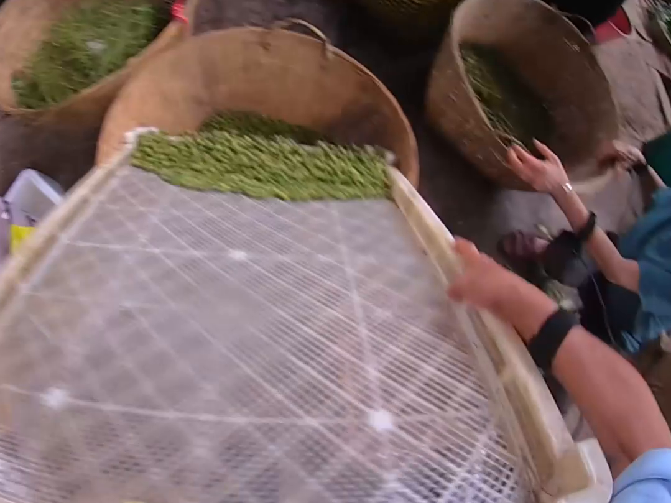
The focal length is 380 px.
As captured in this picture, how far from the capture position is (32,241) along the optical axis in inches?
15.14

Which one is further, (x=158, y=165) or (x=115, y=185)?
(x=158, y=165)

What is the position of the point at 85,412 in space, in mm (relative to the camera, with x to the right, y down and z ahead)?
(-206, 133, 249)

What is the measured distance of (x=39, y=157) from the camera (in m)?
0.92

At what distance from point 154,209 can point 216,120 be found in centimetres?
45.3

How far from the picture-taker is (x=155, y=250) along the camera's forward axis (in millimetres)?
477

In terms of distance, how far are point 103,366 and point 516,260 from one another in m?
1.27

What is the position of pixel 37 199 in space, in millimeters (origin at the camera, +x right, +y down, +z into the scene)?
(-712, -152, 719)

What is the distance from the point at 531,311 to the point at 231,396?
0.28 metres

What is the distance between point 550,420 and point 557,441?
0.067ft

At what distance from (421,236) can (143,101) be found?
0.62 m

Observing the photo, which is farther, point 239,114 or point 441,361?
point 239,114

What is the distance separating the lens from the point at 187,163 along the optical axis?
0.68m

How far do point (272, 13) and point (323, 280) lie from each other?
39.10 inches

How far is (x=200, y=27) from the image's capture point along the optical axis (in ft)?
3.40

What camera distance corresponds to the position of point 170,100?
785 millimetres

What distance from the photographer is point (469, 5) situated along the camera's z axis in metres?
0.86

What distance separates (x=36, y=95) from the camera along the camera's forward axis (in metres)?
0.67

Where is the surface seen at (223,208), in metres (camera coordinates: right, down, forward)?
(-0.179, -0.071, 0.599)

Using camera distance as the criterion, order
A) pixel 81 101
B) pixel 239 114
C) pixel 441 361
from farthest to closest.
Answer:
1. pixel 239 114
2. pixel 81 101
3. pixel 441 361

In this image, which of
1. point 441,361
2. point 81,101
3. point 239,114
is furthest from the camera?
point 239,114

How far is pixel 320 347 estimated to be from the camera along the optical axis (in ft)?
1.20
